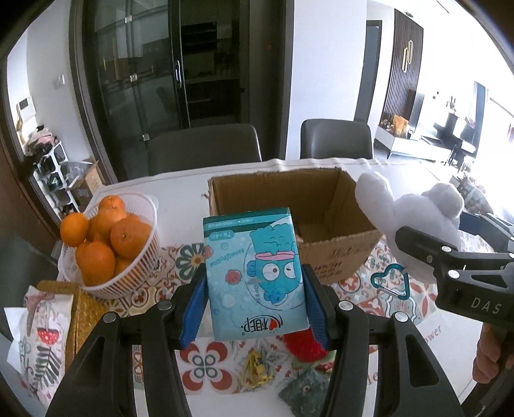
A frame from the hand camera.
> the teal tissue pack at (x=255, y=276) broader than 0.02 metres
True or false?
True.
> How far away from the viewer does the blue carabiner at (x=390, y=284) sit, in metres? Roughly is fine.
0.32 metres.
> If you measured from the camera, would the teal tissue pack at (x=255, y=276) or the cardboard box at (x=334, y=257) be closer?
The teal tissue pack.
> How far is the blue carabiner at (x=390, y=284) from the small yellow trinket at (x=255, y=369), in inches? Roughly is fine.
12 inches.
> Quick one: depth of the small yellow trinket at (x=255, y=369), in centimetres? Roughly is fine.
23 centimetres.
